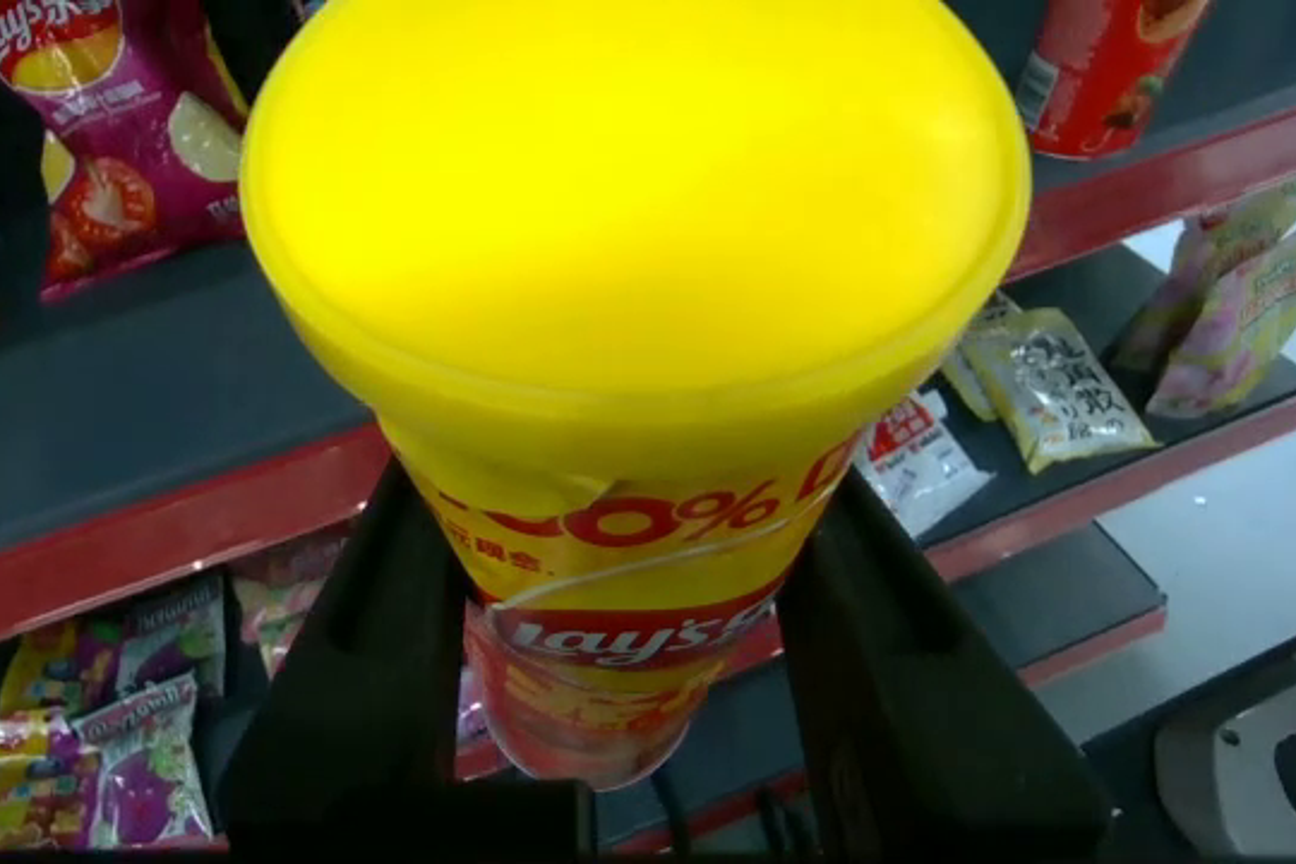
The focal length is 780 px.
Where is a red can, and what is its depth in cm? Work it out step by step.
Position in the image: (1112, 39)
Opposite edges: (1039, 43), (1160, 90)
Apparent size = √((1160 - 1039)² + (90 - 43)²) = 130 px
True size ≈ 6.3 cm
Depth = focal length × true size / apparent size = 780 × 6.3 / 130 = 37.8 cm
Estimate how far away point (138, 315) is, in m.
0.421
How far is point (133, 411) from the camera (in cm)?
36.8
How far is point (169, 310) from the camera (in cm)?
41.8
